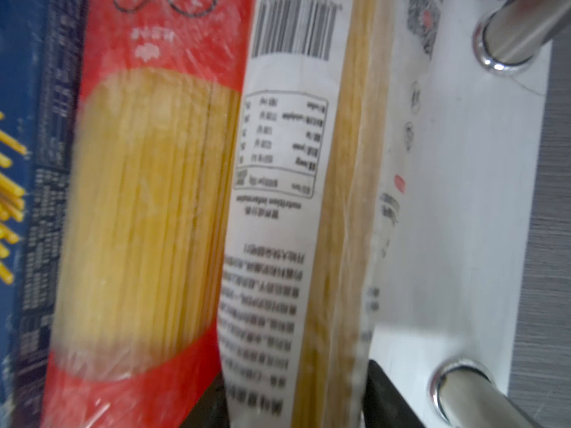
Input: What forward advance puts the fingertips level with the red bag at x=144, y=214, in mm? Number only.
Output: 29
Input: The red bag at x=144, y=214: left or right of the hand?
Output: left
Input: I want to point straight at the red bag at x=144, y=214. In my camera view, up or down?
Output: up
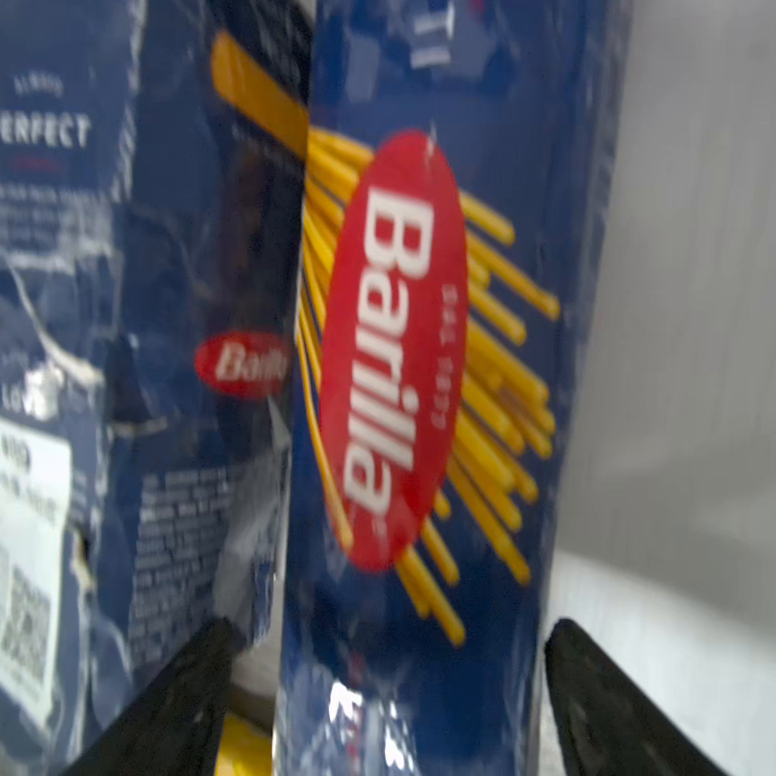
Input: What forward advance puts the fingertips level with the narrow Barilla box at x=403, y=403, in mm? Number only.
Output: 17
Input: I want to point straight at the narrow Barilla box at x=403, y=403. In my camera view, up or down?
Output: up
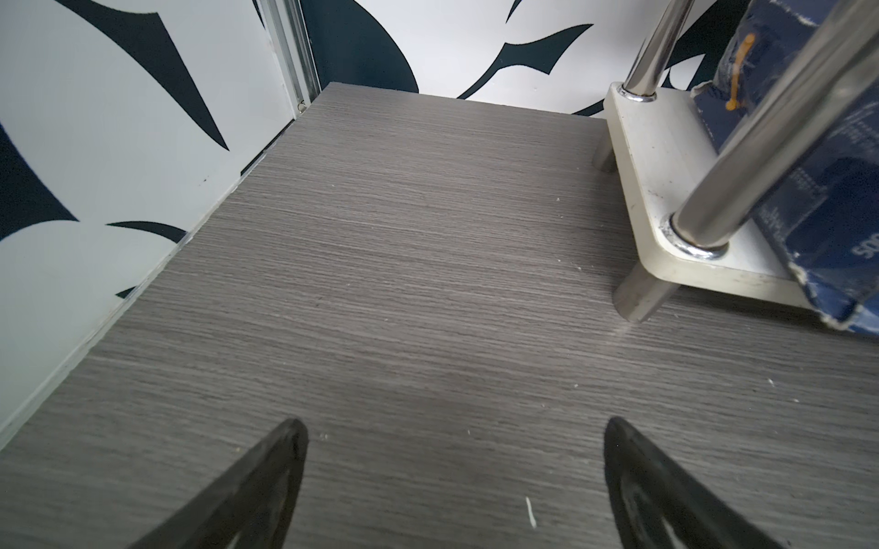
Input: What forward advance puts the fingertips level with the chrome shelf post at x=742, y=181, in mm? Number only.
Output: 64
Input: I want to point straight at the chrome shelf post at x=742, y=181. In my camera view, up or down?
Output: up
